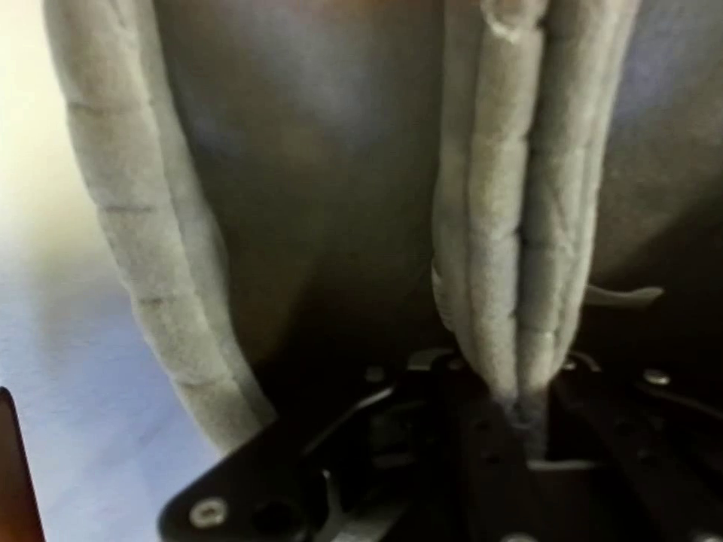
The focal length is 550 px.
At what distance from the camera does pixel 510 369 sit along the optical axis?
4.58 inches

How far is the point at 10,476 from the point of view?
0.779 ft

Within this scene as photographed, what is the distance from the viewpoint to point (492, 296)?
0.364ft

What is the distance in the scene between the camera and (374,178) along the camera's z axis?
133mm

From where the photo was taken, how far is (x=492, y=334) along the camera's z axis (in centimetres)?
11.4
